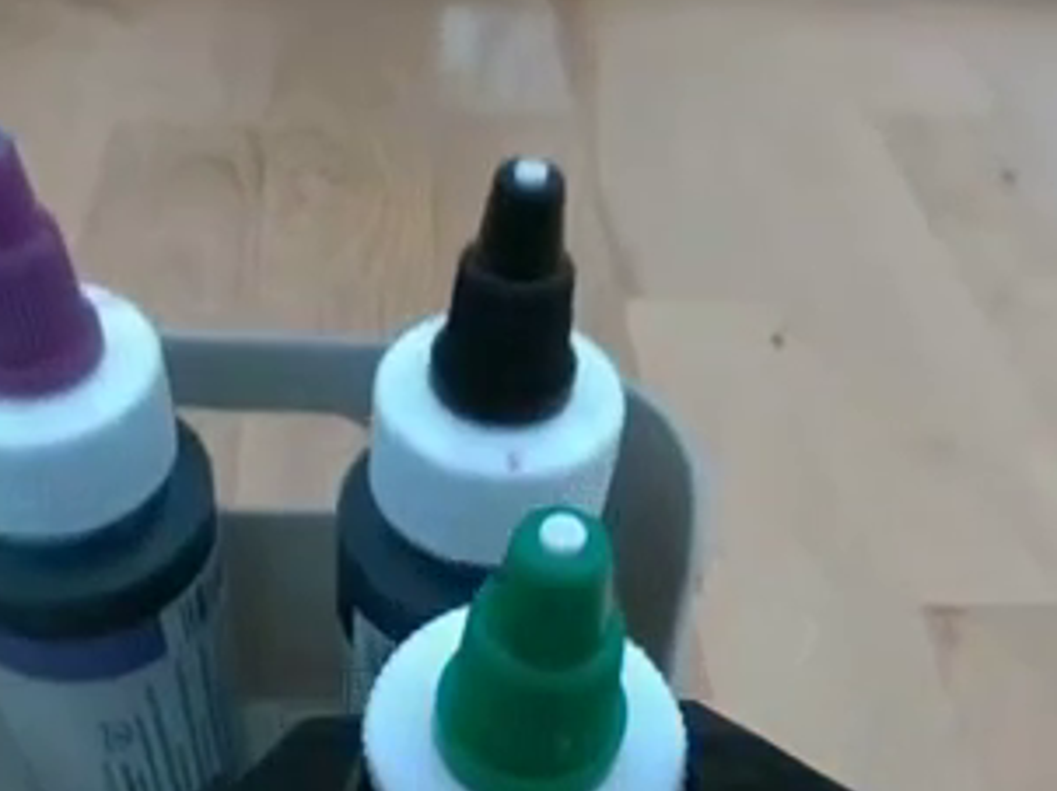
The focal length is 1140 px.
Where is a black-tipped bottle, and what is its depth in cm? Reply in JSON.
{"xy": [502, 400], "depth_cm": 11.3}
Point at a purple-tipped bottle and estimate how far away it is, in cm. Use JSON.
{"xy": [71, 495], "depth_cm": 11.9}
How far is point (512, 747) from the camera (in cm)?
8.3
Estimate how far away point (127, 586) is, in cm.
12.6
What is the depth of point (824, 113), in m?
0.354
